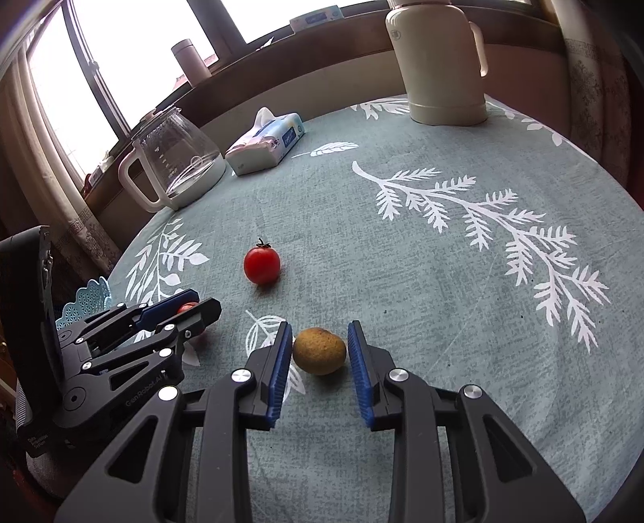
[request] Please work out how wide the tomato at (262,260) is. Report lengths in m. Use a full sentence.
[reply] Side to side, the width of the tomato at (262,260) is about 0.030 metres.
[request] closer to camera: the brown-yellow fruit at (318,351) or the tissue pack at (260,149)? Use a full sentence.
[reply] Checking the brown-yellow fruit at (318,351) against the tissue pack at (260,149), the one with less depth is the brown-yellow fruit.
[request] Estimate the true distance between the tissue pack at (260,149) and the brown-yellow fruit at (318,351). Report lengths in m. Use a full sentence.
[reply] From the tissue pack at (260,149) to the brown-yellow fruit at (318,351) it is 0.321 metres.
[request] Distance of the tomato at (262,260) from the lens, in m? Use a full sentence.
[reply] From the viewpoint of this photo, the tomato at (262,260) is 0.180 metres away.
